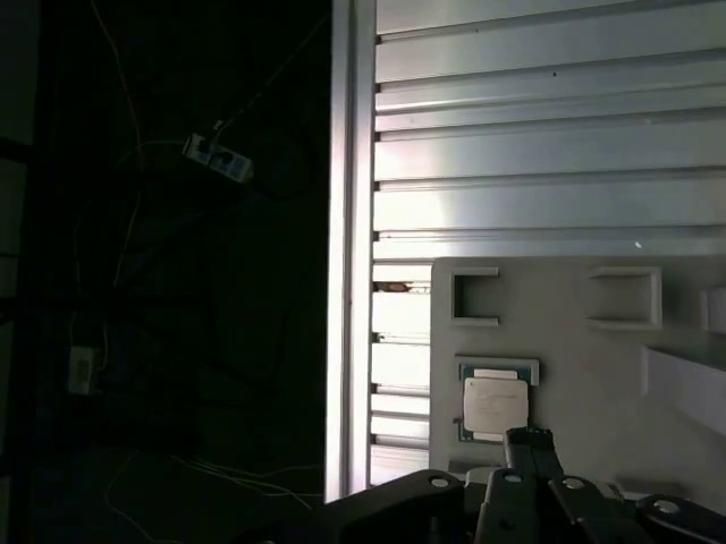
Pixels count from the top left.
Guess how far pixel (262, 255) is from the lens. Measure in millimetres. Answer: 1219 millimetres
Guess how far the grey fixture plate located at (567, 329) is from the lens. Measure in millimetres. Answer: 305 millimetres
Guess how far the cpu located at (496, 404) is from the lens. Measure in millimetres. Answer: 307 millimetres
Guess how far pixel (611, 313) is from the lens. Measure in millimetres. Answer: 297 millimetres
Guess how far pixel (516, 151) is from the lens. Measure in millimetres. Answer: 325 millimetres
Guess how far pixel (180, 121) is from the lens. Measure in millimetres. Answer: 1293 millimetres
